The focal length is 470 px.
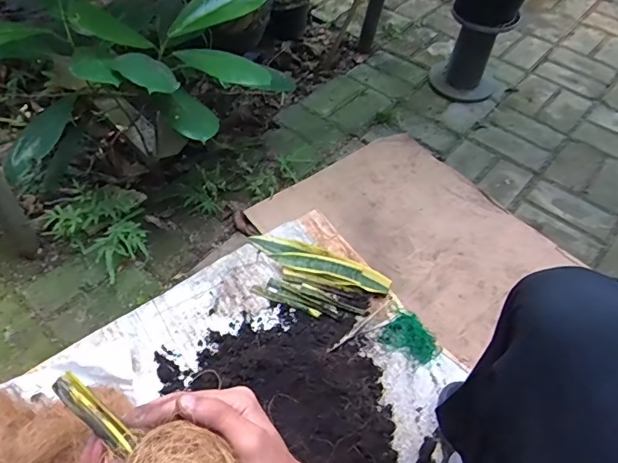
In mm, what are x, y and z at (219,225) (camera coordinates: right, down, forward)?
(-201, -13, 1035)

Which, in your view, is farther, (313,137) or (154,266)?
(313,137)

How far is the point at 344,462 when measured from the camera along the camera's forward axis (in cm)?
73.9

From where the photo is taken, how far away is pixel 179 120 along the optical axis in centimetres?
83.6

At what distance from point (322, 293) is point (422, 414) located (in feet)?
0.91

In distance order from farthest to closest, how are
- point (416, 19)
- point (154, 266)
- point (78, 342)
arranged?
1. point (416, 19)
2. point (154, 266)
3. point (78, 342)

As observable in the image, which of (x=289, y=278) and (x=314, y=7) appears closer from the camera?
(x=289, y=278)

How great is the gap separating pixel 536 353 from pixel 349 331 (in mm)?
486

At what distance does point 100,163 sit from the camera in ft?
3.78

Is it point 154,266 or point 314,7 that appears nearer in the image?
point 154,266

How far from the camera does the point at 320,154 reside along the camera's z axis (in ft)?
3.91

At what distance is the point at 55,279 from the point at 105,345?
21.1 centimetres

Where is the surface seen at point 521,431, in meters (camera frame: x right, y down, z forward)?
(0.190, 0.178, 0.428)

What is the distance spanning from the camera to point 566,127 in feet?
4.42

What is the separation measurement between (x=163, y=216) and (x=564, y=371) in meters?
0.84

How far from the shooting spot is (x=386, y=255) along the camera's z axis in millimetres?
1011

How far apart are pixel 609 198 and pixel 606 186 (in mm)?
40

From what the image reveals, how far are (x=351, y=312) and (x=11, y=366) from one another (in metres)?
0.63

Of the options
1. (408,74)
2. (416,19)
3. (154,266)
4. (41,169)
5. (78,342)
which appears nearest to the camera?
(78,342)

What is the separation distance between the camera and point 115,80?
2.324ft

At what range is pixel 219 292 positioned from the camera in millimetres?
926

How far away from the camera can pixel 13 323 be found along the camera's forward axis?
0.87 m

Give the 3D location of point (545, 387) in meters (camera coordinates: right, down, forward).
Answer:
(0.205, 0.136, 0.417)
